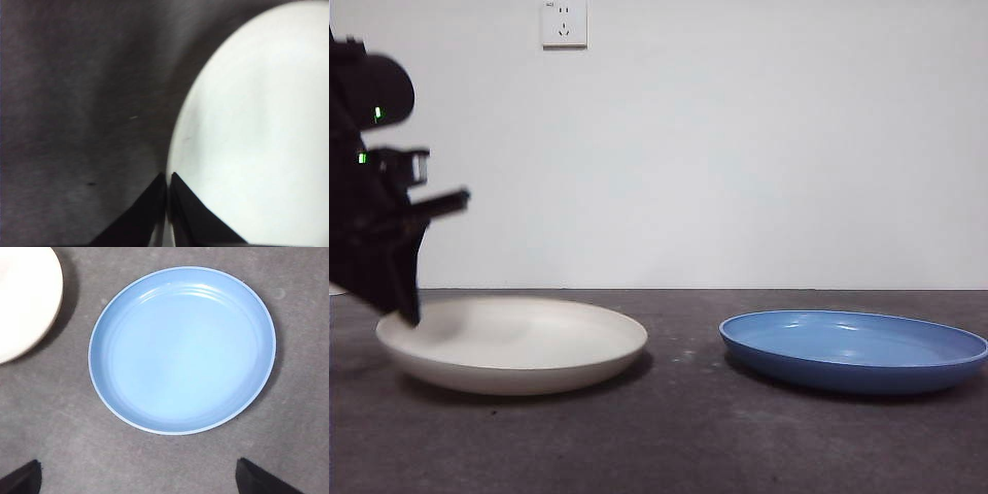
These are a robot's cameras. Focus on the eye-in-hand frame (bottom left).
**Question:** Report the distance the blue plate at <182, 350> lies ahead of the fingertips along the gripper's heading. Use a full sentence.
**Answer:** The blue plate at <182, 350> lies ahead of the gripper tips, along the gripper axis, by 10.2in.

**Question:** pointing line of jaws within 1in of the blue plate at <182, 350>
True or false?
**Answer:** False.

